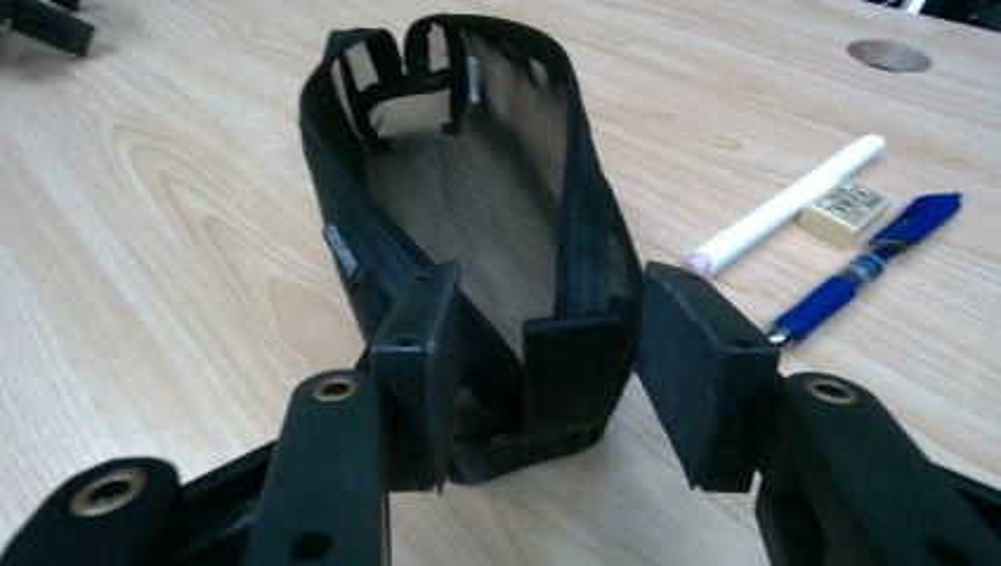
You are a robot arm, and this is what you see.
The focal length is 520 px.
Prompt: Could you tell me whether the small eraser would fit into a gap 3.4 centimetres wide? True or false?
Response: True.

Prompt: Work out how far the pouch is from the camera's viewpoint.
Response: Roughly 24.5 centimetres.

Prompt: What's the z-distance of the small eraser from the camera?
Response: Somewhere near 21.9 centimetres.

